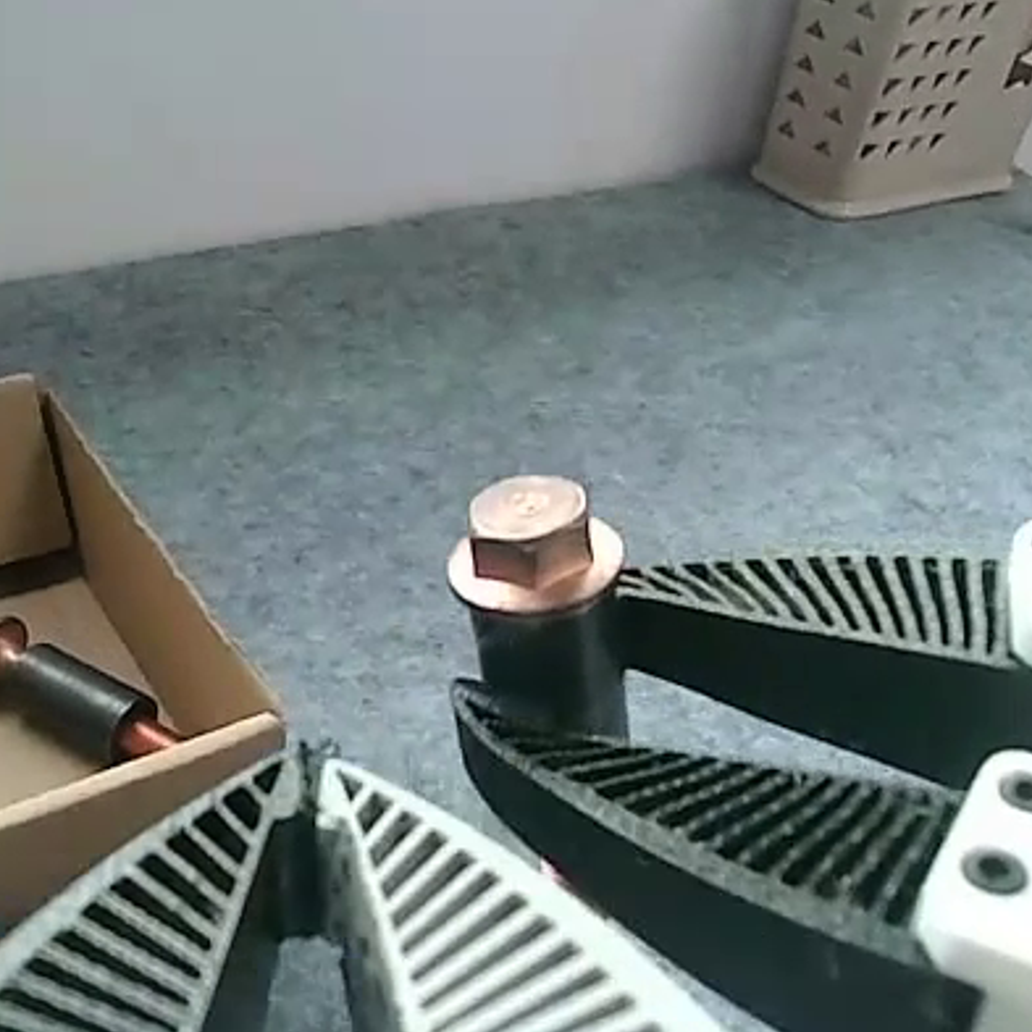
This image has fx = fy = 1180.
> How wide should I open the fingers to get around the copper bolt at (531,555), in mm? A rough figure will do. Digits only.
20
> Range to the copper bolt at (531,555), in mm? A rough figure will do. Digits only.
136
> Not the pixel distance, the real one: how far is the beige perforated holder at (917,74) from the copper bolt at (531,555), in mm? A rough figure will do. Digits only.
557
